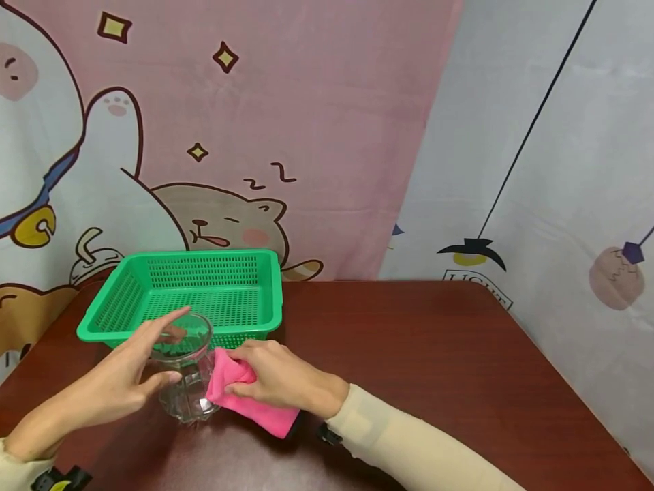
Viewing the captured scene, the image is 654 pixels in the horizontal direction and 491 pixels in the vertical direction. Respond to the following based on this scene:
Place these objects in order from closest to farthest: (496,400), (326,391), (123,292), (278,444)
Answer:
(326,391)
(278,444)
(496,400)
(123,292)

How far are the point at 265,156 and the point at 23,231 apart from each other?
1.484 ft

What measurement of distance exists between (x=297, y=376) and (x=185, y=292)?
1.456ft

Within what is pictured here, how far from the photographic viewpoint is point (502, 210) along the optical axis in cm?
75.3

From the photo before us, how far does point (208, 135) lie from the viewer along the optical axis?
574 mm

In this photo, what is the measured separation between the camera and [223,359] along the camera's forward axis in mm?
465

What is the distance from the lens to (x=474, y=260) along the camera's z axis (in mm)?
856

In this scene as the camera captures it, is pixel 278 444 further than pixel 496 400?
No

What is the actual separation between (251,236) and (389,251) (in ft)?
1.089

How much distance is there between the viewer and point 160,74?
1.642 feet

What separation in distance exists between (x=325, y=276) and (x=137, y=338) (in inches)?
19.50

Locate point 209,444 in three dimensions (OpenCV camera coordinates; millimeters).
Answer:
(-176, 333, 464)

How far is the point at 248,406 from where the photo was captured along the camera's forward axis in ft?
1.478

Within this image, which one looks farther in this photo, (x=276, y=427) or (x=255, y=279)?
(x=255, y=279)

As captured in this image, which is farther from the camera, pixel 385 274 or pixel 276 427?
pixel 385 274

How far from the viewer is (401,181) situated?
67.9cm

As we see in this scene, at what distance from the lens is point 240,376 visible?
0.468 metres

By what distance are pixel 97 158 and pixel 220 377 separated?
51.1cm

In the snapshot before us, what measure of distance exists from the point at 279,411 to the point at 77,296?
596mm

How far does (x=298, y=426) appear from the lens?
471 millimetres

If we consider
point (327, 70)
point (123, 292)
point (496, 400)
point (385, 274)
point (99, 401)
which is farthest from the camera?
point (385, 274)

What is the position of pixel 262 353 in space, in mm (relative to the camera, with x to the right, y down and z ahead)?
(-90, 166, 438)

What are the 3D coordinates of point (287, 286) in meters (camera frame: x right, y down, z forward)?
(-0.099, 0.114, 0.797)
